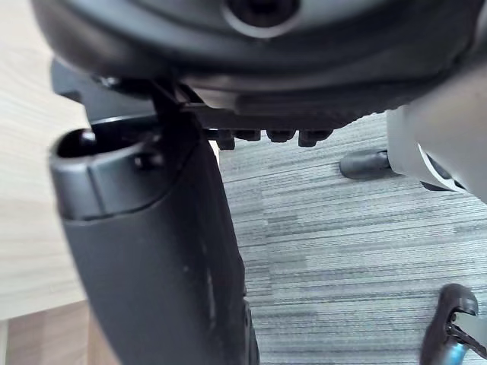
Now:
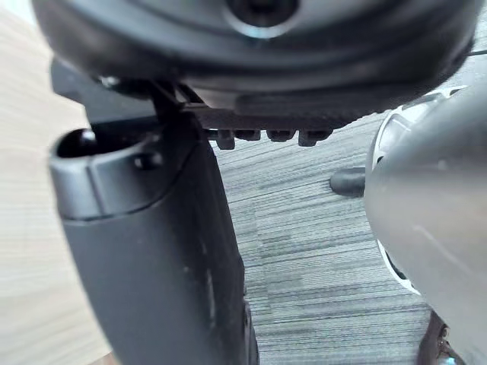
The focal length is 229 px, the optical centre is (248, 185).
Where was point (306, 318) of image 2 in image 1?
[308, 300]
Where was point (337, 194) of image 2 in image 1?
[347, 177]
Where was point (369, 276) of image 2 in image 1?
[376, 259]
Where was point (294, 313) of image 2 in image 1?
[296, 295]
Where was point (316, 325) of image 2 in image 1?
[318, 308]
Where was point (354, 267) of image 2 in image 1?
[362, 250]
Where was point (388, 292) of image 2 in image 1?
[395, 277]
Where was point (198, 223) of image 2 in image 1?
on the gripper
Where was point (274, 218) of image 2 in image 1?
[281, 198]
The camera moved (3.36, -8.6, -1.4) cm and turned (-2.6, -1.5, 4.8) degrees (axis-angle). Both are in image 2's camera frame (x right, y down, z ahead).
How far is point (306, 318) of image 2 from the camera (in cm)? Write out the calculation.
Same point in image 1: (308, 300)
Lens distortion: small
With the camera's turn undone = (308, 300) rotated by (2.6, 1.5, -4.8) degrees = (322, 283)
Shift in y = 283 - 318 = -35 px
Pixels from centre = 283 - 185 = 98 px
Depth = (focal length * move down - pixels from centre * move ahead) / shift = (229 * (-8.6) - 98 * (-1.4)) / (-35) = (-1969.4 - (-137.2)) / (-35) = -1832.2 / (-35) = 52.3 cm
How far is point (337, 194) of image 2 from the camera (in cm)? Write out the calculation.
Same point in image 1: (347, 177)
Lens distortion: small
With the camera's turn undone = (347, 177) rotated by (2.6, 1.5, -4.8) degrees = (353, 158)
Shift in y = 158 - 194 = -36 px
Pixels from centre = 158 - 185 = -27 px
Depth = (focal length * move down - pixels from centre * move ahead) / shift = (229 * (-8.6) - (-27) * (-1.4)) / (-36) = (-1969.4 - 37.8) / (-36) = -2007.2 / (-36) = 55.8 cm
